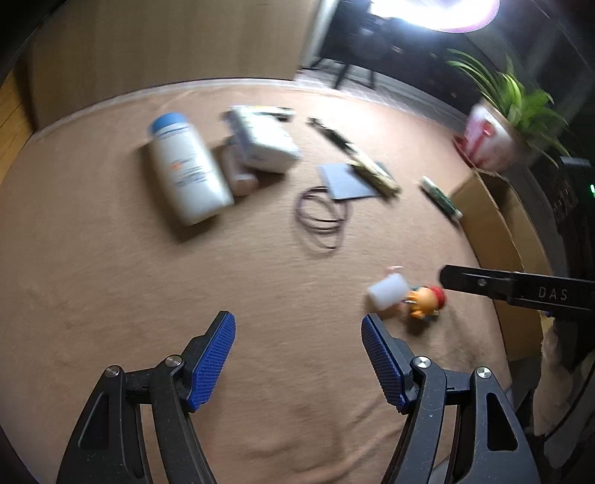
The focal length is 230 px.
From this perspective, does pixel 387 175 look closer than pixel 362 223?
No

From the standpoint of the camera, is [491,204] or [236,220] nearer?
[236,220]

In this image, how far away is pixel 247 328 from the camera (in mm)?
144

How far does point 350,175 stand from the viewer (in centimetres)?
23.5

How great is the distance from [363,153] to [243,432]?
31.0 cm

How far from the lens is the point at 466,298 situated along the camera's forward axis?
20.3 cm

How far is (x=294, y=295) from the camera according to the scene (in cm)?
16.2

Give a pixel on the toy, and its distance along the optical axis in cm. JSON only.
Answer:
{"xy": [426, 300], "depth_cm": 16.8}

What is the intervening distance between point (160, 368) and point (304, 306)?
4.33 inches

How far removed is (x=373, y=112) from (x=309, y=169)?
0.776ft

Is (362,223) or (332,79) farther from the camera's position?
(332,79)

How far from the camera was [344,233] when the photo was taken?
19.8 cm

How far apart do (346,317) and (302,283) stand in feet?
0.136

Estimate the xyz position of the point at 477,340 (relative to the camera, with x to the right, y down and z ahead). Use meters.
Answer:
(0.197, 0.096, 0.183)

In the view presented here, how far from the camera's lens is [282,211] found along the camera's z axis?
0.192 m

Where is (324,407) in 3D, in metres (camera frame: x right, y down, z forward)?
(0.017, 0.104, 0.130)

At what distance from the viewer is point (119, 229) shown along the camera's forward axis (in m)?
0.147

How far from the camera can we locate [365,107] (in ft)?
1.126
